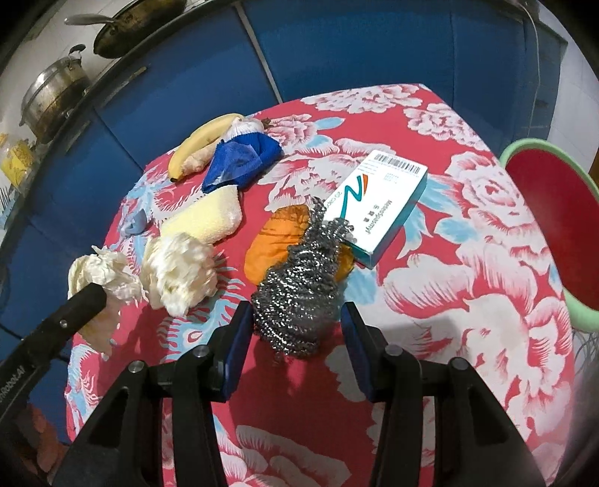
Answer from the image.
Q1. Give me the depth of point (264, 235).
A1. The range from the camera to point (264, 235) is 5.9 inches.

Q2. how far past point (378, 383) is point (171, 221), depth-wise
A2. The extra depth of point (171, 221) over point (378, 383) is 5.2 inches.

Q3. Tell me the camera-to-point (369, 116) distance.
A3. In camera coordinates, point (369, 116) has a depth of 9.3 inches.

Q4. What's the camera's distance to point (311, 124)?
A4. The z-distance from the camera to point (311, 124) is 10.2 inches.

